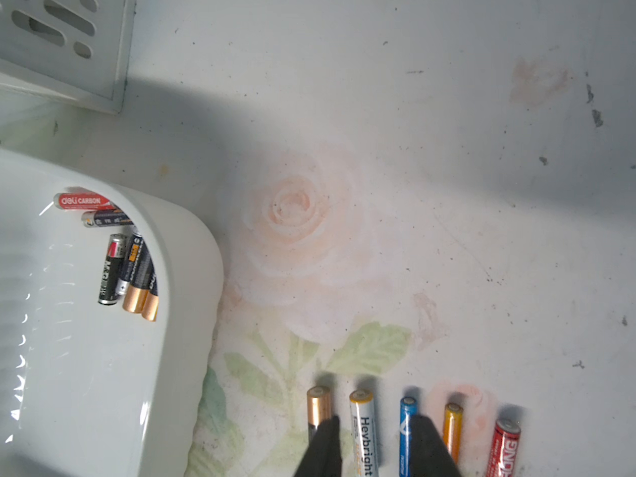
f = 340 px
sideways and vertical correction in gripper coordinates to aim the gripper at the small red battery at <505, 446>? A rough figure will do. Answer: Right: 8cm, then down: 9cm
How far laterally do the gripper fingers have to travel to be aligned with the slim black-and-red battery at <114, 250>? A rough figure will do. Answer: Left: 16cm
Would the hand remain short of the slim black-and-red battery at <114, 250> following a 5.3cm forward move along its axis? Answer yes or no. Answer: Yes
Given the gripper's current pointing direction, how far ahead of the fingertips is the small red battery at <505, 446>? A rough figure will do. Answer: 6cm
